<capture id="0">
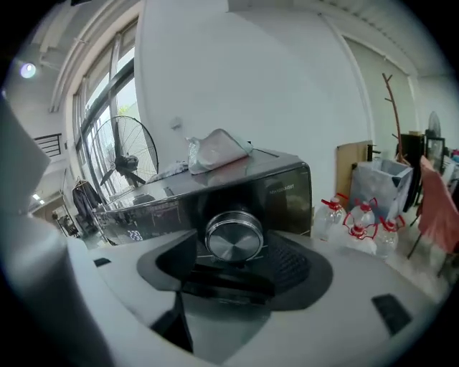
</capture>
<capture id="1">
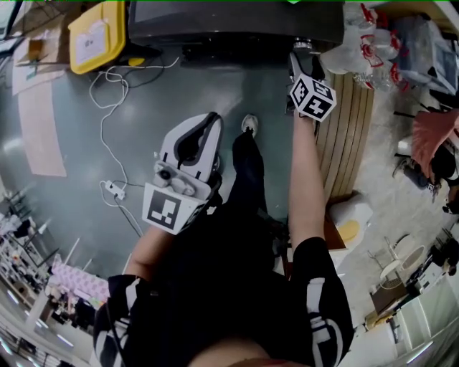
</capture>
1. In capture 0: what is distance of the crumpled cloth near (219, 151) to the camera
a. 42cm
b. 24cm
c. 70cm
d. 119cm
b
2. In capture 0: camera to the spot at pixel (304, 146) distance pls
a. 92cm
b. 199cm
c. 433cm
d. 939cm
a
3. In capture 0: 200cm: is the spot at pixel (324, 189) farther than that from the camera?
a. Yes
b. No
b
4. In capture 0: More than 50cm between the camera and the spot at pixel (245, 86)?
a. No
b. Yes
b
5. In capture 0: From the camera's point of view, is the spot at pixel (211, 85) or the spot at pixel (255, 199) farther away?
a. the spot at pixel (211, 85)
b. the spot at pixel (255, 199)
a
